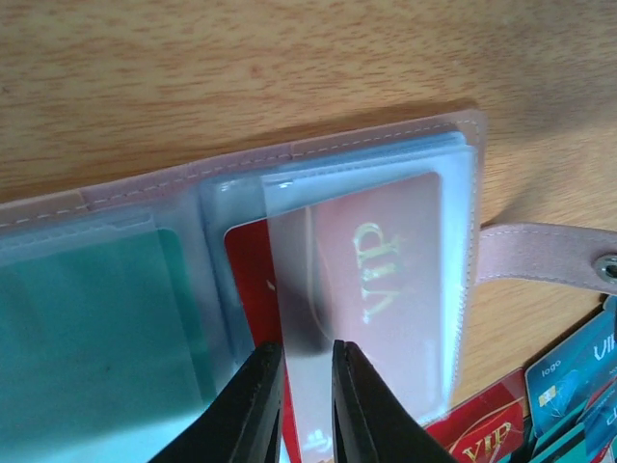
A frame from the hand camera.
distance camera to the point at <67, 106> (metres) = 0.067
distance camera to the point at <252, 122> (metres) = 0.082
distance camera to the point at <123, 190> (metres) = 0.074
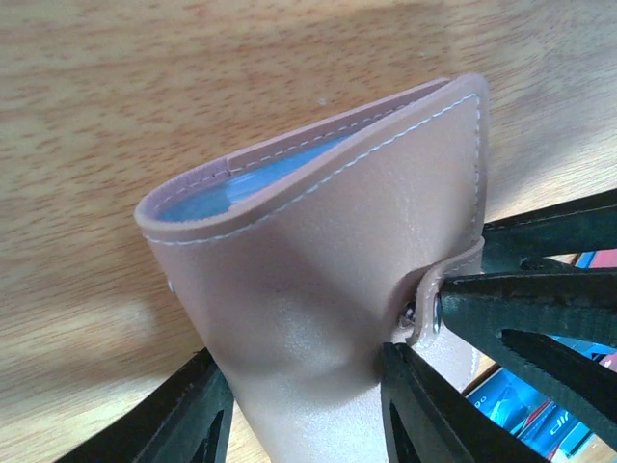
distance camera to the point at <209, 304> (metres) = 0.067
distance camera to the point at <530, 105> (metres) = 0.106
distance camera to the point at <78, 315> (metres) = 0.076
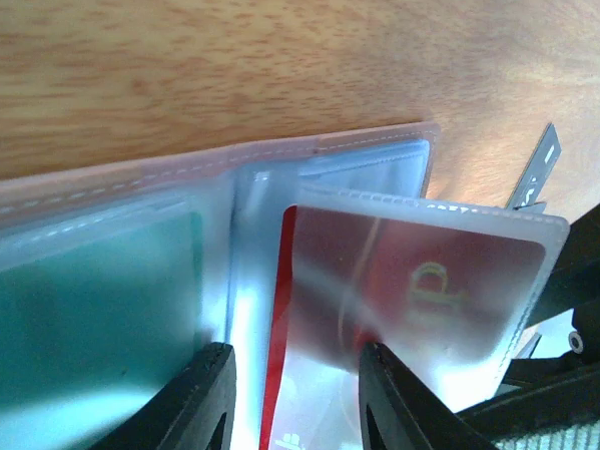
distance camera to the point at <318, 340> (metres) = 0.100
distance camera to the point at <164, 122> (metres) = 0.067
distance camera to the point at <576, 237> (metres) = 0.099
